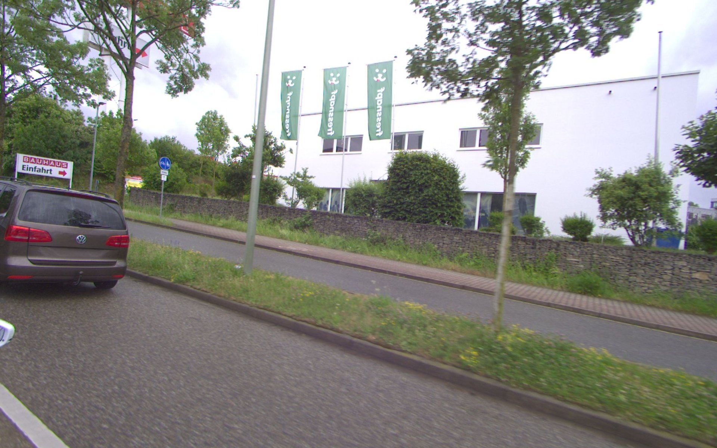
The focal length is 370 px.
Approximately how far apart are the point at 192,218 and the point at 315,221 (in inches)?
348

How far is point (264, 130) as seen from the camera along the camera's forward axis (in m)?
7.67

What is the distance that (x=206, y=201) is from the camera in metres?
22.6

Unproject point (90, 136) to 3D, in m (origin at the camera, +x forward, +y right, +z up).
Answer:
(42.35, -31.04, 10.77)

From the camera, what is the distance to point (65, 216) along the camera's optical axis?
17.7 ft

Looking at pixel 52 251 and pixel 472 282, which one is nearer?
pixel 52 251

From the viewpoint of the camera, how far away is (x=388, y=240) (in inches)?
608

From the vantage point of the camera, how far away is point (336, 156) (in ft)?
94.6

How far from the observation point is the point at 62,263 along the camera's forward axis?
190 inches

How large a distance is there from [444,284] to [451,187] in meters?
6.60

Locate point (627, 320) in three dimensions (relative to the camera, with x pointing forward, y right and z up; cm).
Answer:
(782, 568, -176)

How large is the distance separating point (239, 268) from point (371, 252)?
7502 mm

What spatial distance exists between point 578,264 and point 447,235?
14.6 ft

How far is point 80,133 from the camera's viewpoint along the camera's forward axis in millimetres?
42960

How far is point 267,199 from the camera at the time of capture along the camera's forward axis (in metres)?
21.1

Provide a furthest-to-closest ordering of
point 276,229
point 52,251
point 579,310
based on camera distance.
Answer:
1. point 276,229
2. point 579,310
3. point 52,251

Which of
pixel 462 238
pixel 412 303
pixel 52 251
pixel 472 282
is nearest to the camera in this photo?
pixel 52 251

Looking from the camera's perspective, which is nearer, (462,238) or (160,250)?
(160,250)

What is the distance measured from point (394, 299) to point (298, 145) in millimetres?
25683

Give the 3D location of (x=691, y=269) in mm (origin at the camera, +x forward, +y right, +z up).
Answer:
(10441, 9392, -964)

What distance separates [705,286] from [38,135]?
51.8m

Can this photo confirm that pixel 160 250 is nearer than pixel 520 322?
No

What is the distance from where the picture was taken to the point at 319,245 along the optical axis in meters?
15.7
